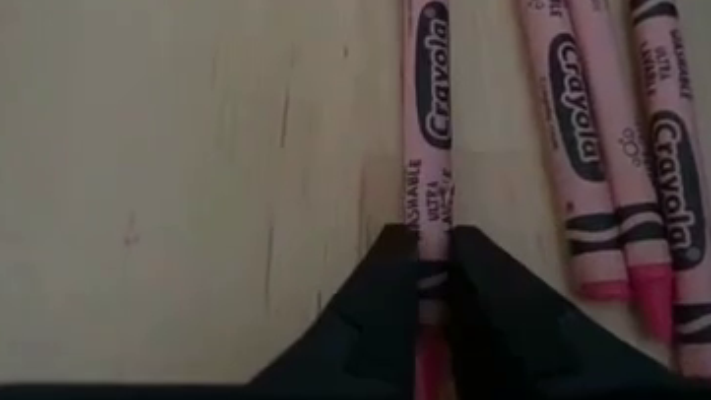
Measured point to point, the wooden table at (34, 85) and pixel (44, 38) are 0.010 m apart.
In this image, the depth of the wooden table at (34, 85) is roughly 0.117 m.
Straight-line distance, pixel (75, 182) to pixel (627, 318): 0.097 m.
